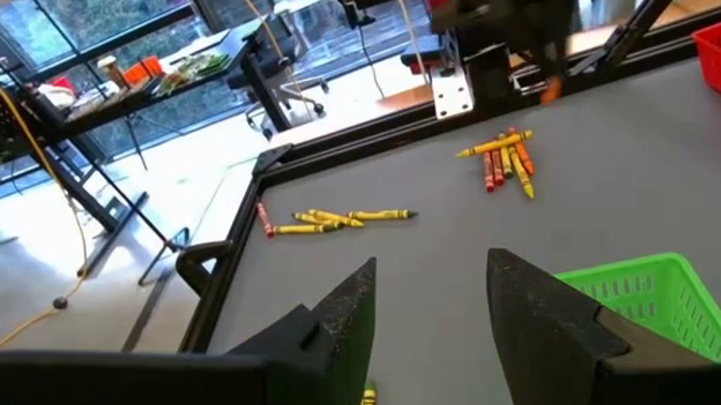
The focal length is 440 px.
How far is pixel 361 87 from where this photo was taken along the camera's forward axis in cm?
298.3

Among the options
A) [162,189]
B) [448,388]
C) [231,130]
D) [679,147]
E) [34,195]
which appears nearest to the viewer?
[448,388]

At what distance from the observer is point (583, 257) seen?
36.2 cm

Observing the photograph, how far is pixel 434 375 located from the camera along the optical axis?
33.6cm

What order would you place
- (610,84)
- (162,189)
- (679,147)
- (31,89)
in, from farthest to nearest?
(162,189) > (31,89) > (610,84) > (679,147)

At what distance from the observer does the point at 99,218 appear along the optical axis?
2.71 meters

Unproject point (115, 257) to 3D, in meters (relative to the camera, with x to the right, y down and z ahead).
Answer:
(-1.393, 0.311, 2.552)

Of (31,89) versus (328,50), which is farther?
(328,50)

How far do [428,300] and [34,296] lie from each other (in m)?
2.93

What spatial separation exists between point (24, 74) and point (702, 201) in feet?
8.32

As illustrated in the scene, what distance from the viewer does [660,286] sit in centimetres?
28.2

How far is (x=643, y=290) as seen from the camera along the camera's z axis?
0.936ft

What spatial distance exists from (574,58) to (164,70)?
197.0 cm

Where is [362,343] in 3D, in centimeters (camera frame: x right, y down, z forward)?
(0.0, 2.7, 8.3)

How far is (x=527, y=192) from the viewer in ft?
1.44

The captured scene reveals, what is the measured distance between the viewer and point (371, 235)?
0.49m

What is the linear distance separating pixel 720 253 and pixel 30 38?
4.00 metres

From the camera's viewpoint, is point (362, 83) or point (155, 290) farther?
point (362, 83)

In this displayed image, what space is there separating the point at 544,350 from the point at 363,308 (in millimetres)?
32

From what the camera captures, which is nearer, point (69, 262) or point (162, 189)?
point (69, 262)

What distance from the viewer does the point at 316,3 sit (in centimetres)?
308.0

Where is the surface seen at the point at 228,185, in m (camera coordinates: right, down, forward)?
(-0.804, -0.105, 2.724)

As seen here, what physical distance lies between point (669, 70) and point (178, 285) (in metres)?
2.08
